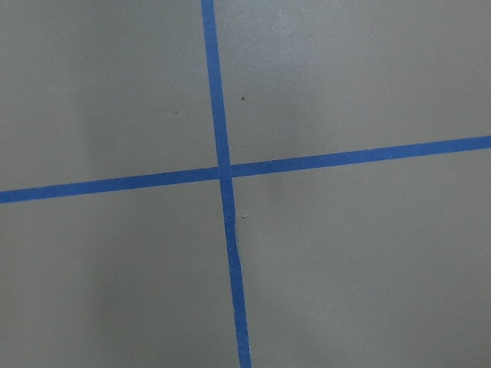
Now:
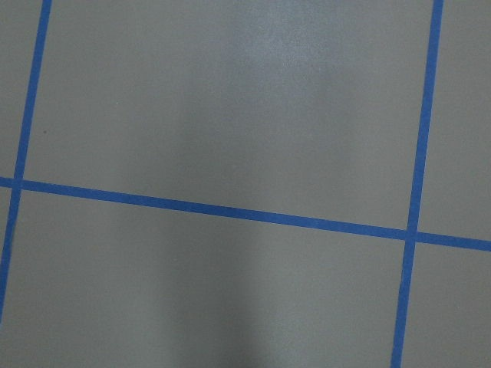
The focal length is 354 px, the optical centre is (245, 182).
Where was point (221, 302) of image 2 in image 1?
out of view
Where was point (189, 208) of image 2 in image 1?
[447, 149]
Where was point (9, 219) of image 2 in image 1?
[224, 218]
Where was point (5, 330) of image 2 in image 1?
[254, 351]
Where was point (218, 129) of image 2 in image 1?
[460, 43]
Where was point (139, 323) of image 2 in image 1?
[417, 301]
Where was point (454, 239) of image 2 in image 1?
out of view
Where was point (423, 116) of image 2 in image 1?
out of view
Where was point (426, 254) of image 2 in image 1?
out of view
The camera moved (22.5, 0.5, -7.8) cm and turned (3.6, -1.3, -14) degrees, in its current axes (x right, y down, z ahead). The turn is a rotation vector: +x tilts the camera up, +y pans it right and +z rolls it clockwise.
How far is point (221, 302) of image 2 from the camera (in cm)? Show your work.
Same point in image 1: out of view, so can't triangulate
Depth ≈ 35.4 cm
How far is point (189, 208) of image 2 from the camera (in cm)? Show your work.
Same point in image 1: (447, 149)
Lens distortion: small
With the camera's turn undone = (447, 149) rotated by (-3.6, 1.3, 14) degrees = (457, 222)
Disparity in x = 457 − 189 = 268 px
Pixels from centre = 457 − 245 = 212 px
Depth = (focal length × move right − pixels from centre × move ahead) / disparity = (354 × 22.5 − 212 × (-7.8)) / 268 = (7965 − (-1653.6)) / 268 = 9618.6 / 268 = 35.9 cm
